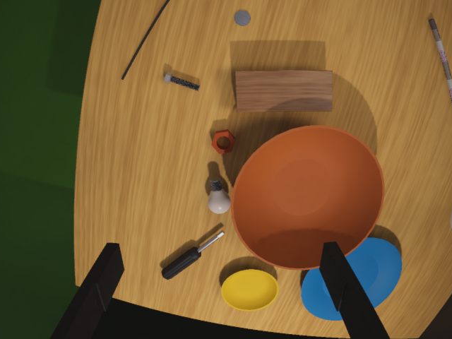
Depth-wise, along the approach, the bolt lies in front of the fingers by 22.5 centimetres.
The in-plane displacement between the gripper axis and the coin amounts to 2.2 centimetres to the right and 15.7 centimetres up.
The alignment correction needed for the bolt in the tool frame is 5.0 centimetres to the left and 8.1 centimetres up.
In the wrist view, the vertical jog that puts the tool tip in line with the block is 7.3 centimetres up.
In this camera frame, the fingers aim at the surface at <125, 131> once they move up.
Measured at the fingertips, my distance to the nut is 22.4 centimetres.
